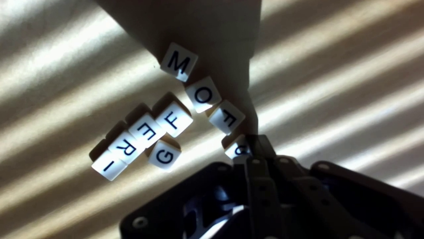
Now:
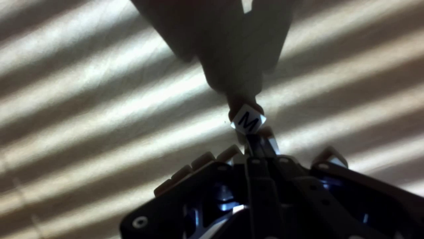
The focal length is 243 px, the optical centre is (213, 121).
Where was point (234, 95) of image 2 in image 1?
[158, 34]
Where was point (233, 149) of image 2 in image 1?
[168, 97]
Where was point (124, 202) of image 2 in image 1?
[58, 172]
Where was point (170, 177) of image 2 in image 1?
[104, 137]
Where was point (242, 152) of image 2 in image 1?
[179, 99]
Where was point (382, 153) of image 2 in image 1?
[323, 83]
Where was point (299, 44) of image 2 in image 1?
out of view
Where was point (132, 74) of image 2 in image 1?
[32, 18]
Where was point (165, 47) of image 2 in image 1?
out of view
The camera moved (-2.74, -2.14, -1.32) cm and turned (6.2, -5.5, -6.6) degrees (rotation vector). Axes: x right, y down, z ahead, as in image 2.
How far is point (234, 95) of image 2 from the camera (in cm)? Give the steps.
Match in image 1: (158, 34)
Lens distortion: small
With the camera's turn undone = (158, 34) rotated by (-6.2, 5.5, 6.6) degrees = (192, 60)
Parallax in x = 192 - 234 = -42 px
Pixels from centre = 192 - 213 = -21 px
Depth = (focal length * move right - pixels from centre * move ahead) / parallax = (243 * (-2.74) - (-21) * (-1.32)) / (-42) = (-665.82 - 27.72) / (-42) = -693.54 / (-42) = 16.5 cm
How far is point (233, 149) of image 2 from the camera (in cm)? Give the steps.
Match in image 1: (168, 97)
Lens distortion: small
With the camera's turn undone = (168, 97) rotated by (-6.2, 5.5, 6.6) degrees = (193, 120)
Parallax in x = 193 - 233 = -40 px
Pixels from centre = 193 - 213 = -20 px
Depth = (focal length * move right - pixels from centre * move ahead) / parallax = (243 * (-2.74) - (-20) * (-1.32)) / (-40) = (-665.82 - 26.4) / (-40) = -692.22 / (-40) = 17.3 cm
